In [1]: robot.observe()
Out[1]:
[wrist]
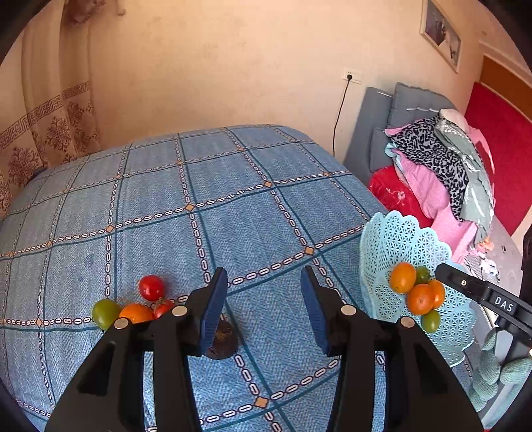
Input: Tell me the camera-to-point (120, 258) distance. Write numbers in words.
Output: twenty-one centimetres
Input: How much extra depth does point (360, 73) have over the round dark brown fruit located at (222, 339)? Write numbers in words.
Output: eighty-seven centimetres
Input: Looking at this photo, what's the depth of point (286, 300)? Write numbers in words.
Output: twenty-one centimetres
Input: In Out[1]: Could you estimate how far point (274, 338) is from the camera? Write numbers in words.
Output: eighteen centimetres
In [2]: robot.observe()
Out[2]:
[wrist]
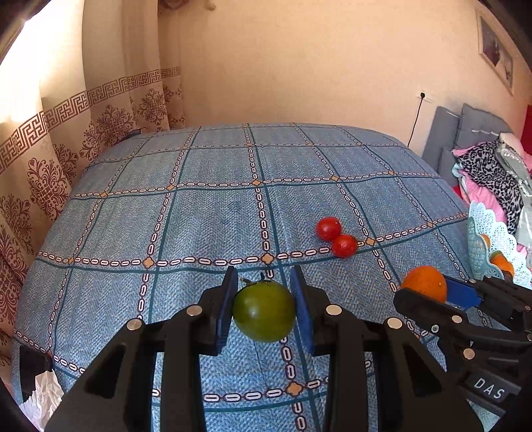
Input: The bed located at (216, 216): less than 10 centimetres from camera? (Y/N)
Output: N
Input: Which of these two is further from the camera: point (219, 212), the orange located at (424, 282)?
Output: point (219, 212)
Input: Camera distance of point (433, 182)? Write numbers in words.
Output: thirty-three centimetres
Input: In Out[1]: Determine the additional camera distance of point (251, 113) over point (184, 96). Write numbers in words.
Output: twenty-one centimetres
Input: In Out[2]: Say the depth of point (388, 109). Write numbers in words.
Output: one hundred centimetres
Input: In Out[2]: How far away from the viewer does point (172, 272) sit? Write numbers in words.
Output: eighteen centimetres
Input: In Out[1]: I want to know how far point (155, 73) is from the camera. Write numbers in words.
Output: seventy centimetres
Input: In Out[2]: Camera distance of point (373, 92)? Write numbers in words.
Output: ninety-three centimetres
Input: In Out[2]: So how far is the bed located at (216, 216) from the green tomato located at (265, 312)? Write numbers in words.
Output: seventeen centimetres
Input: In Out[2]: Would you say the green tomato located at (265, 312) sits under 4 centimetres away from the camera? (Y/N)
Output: N
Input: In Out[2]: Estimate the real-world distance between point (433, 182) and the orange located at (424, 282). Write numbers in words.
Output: thirty-seven centimetres
